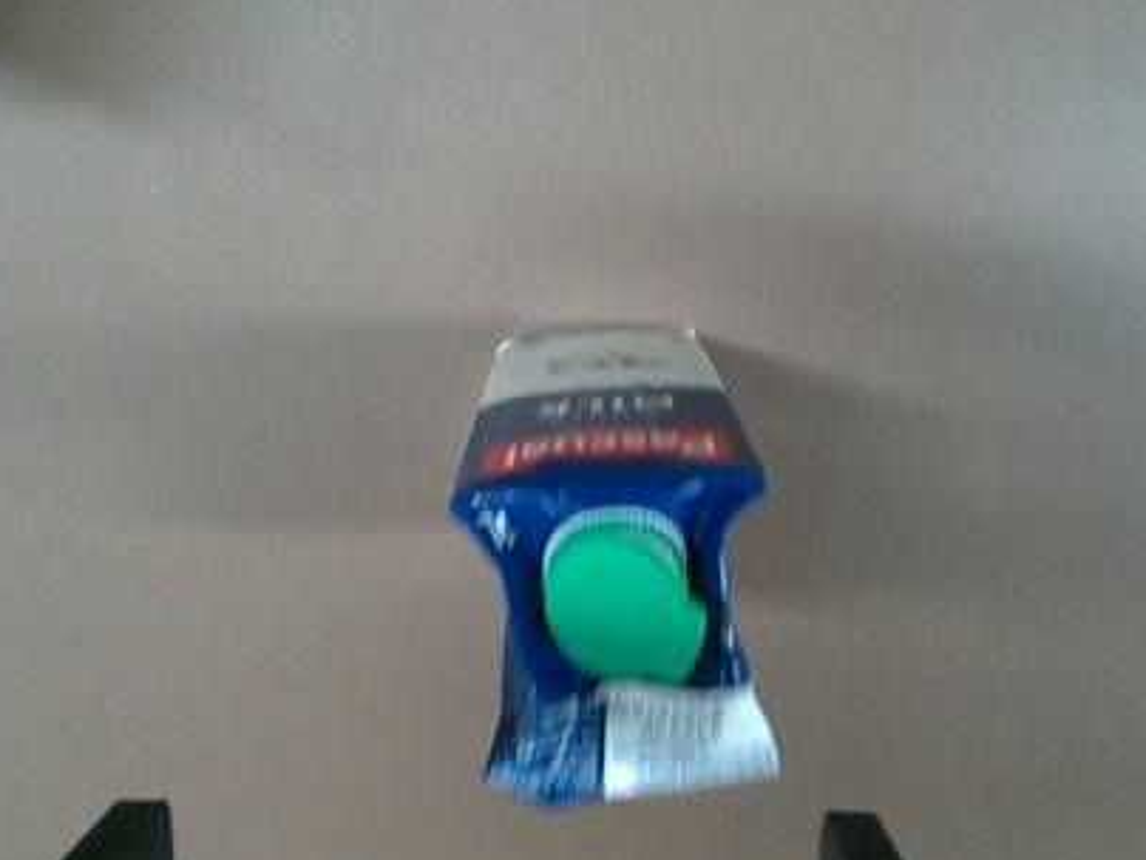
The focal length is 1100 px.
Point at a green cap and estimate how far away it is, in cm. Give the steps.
Location: (625, 620)
Edge pixels: (625, 506), (625, 676)
Span in the image = 676 - 506 = 170 px
Real span: about 3.5 cm
Depth = focal length * real span / span in the image = 1100 * 3.5 / 170 = 22.6 cm
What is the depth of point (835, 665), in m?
0.453
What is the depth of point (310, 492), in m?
0.433
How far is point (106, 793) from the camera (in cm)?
47.0
